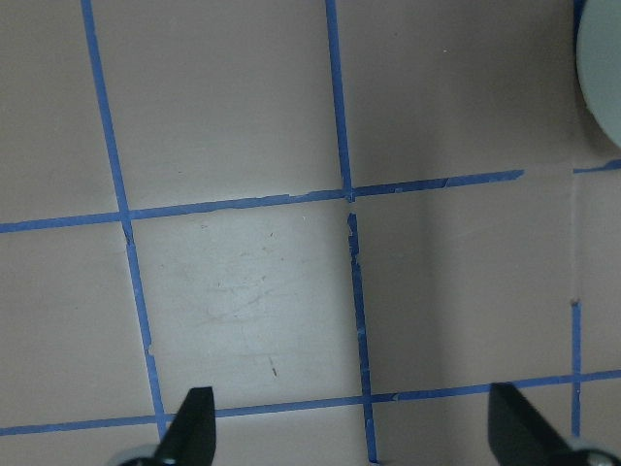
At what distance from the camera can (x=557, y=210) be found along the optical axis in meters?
0.484

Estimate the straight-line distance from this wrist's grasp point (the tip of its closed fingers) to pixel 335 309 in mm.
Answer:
346

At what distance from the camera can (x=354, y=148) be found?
0.472 metres

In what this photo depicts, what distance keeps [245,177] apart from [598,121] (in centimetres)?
36.2

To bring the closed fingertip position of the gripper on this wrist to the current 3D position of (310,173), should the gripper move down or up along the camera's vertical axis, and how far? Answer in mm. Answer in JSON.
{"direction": "up", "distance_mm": 121}

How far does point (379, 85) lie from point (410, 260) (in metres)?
0.189

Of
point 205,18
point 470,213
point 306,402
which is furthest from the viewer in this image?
point 306,402

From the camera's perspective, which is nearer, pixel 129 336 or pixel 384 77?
pixel 384 77

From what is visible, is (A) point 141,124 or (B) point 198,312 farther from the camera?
(B) point 198,312

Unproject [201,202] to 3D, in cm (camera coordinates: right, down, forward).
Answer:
(-12.2, -3.2, 48.2)

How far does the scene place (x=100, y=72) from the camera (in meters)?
0.457

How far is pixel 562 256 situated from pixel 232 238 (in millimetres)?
363

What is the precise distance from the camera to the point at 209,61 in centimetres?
45.5

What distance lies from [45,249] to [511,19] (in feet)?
1.794

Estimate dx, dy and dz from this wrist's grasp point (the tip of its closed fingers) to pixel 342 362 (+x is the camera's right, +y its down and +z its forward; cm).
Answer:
(2.0, 9.2, 35.6)

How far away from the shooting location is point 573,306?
50.4cm

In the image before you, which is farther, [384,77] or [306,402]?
[306,402]

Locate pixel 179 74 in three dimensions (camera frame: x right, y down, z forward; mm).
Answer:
(-137, -161, 458)

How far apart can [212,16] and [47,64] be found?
6.96 inches

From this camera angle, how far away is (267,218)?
48.6 cm

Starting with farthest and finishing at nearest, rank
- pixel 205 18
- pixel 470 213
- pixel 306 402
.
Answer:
1. pixel 306 402
2. pixel 470 213
3. pixel 205 18

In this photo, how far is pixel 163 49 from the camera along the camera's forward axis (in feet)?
1.487

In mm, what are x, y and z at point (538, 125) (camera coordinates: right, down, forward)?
(233, -111, 468)

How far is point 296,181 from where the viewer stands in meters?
0.478

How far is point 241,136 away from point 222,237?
11.0 centimetres

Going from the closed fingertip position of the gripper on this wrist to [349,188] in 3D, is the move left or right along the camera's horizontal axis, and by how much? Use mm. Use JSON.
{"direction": "right", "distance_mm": 26}

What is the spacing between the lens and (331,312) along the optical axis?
0.505m
